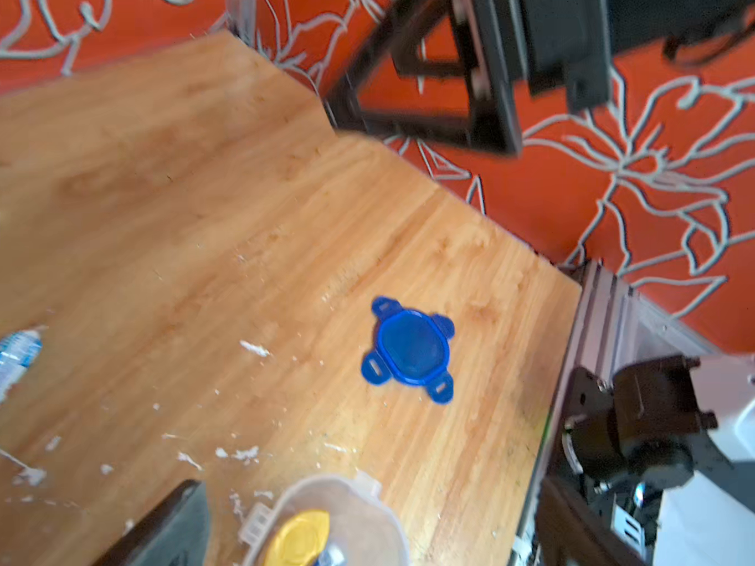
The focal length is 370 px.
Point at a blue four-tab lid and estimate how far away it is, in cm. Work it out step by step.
Pixel: (411, 354)
Endpoints: (403, 382), (423, 313)
Apparent size = sqrt((423 - 403)^2 + (382 - 313)^2) = 72 px
True size: about 8.3 cm
Depth = focal length * true size / apparent size = 370 * 8.3 / 72 = 42.7 cm
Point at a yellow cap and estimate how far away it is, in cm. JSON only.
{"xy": [297, 543], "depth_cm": 18.7}
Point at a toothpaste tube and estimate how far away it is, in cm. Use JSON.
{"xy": [9, 360], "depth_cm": 28.3}
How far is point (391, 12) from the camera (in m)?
0.138
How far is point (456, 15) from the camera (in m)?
0.131
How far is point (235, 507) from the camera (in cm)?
28.9
